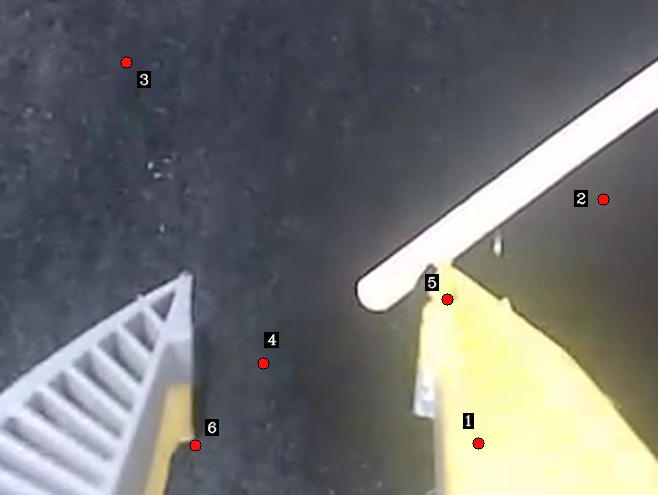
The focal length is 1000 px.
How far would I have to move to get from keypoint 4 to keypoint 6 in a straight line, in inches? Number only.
0.6

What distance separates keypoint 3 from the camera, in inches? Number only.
5.7

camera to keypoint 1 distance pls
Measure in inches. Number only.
4.1

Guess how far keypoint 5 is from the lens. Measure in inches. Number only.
5.2

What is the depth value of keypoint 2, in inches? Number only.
5.9

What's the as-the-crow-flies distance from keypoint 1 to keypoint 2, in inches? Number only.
2.4

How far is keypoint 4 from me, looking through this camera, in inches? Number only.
5.9

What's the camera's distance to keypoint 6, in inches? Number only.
6.0

